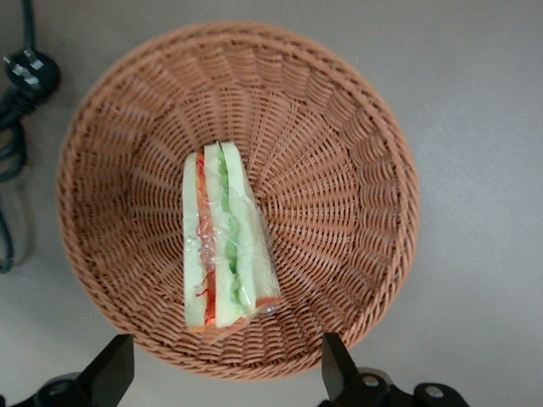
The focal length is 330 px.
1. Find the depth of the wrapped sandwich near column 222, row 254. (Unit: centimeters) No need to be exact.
The depth is 22 centimeters.
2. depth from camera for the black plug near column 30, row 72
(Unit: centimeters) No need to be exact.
Around 28 centimeters.
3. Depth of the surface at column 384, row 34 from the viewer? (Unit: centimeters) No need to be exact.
Estimated at 28 centimeters.
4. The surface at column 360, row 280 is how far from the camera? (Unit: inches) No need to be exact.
11 inches.
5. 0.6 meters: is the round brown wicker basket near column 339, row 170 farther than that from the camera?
No
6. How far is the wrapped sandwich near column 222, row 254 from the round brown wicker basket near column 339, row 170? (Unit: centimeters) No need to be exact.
~13 centimeters
